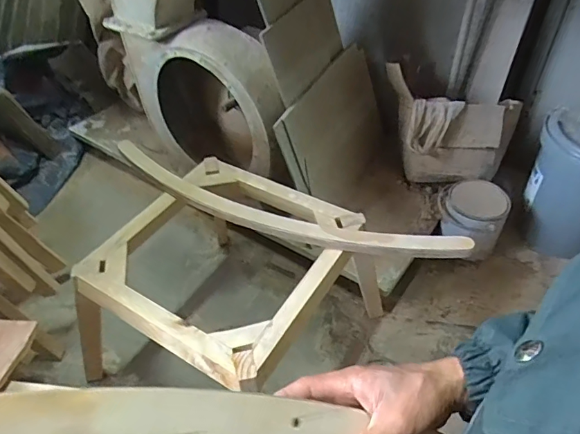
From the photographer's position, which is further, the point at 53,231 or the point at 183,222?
the point at 53,231

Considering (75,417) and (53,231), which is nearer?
(75,417)

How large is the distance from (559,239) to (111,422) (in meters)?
1.54

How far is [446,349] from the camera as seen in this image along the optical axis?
3.906 ft

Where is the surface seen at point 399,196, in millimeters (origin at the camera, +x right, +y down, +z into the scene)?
(356, -66, 1450)

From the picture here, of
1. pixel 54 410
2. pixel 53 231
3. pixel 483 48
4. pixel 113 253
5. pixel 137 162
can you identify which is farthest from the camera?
pixel 53 231

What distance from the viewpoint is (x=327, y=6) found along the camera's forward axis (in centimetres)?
126.3

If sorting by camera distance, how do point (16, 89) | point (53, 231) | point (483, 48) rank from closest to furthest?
point (483, 48), point (53, 231), point (16, 89)

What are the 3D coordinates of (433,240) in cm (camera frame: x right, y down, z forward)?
(28.7, 4.6, 89.4)

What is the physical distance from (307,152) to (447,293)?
1.943 ft

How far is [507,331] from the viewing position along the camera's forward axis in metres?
0.41

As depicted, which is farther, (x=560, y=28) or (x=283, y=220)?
(x=560, y=28)

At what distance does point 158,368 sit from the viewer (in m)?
1.10

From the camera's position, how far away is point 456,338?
119.9cm

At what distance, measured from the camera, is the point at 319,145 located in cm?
136.1

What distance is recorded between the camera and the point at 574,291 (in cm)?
23.6

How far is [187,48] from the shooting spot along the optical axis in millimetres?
1142

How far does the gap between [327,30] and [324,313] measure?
0.79 m

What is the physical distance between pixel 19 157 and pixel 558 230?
6.374ft

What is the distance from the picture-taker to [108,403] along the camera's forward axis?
32.4 centimetres

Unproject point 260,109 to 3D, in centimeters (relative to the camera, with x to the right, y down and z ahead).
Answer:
(-7.5, -27.4, 113.8)

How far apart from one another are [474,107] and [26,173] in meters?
1.60

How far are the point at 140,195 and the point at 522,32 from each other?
61.20 inches
